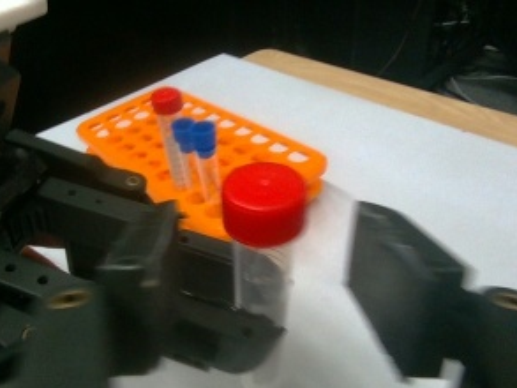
**For the log: distance between the red cap seen at (265, 186) and the orange rack seen at (119, 134)?
[A] 225 mm
[B] 342 mm**
[B] 342 mm

**the red cap seen at (265, 186) how wide**
15 mm.

**Camera-to-red cap seen at (265, 186) range?
[A] 31 mm
[B] 20 mm
[C] 72 mm
[D] 47 mm**
[C] 72 mm

